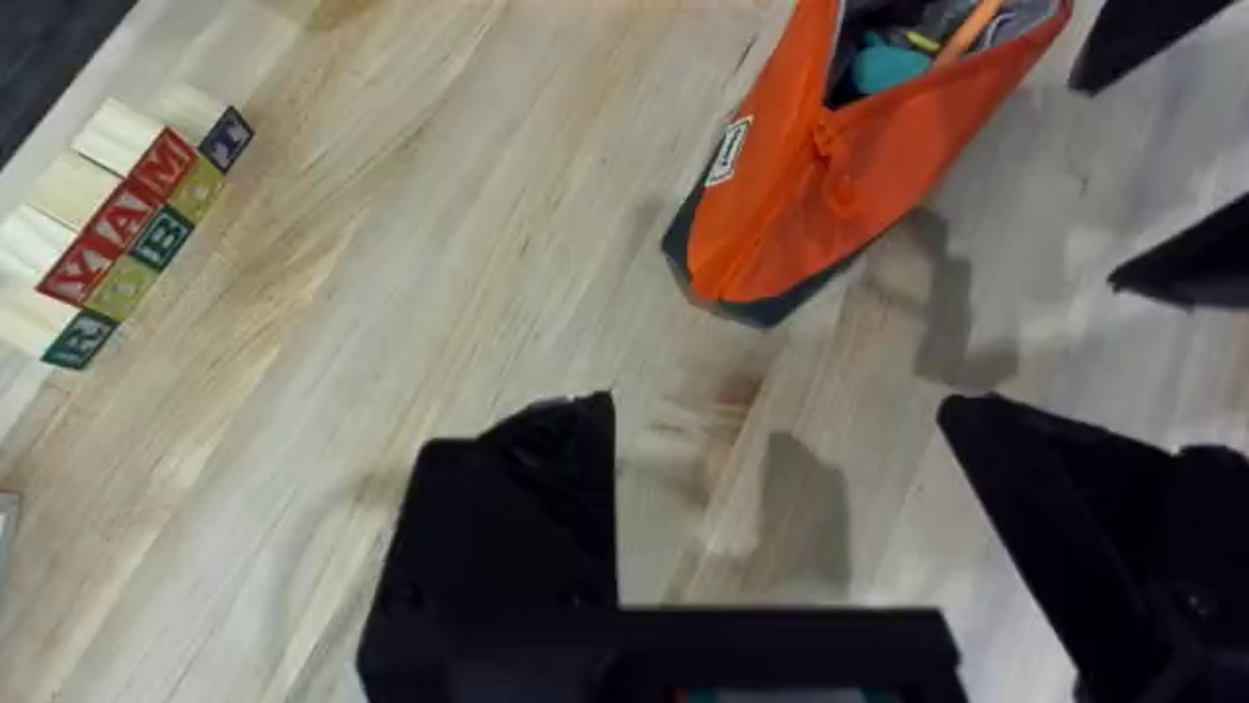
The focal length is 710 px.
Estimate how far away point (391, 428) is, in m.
0.356
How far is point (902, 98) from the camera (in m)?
0.312
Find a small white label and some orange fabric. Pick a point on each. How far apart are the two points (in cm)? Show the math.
Small white label: at (734, 135), depth: about 36.1 cm
Orange fabric: at (834, 168), depth: about 30.6 cm
Gap in the image plane: about 4.6 cm
Depth gap = 36.1 - 30.6 = 5.5 cm
Straight-line distance = sqrt(gap in the image plane^2 + depth gap^2) = sqrt(4.6^2 + 5.5^2) = 7.2 cm
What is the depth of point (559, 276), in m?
0.380
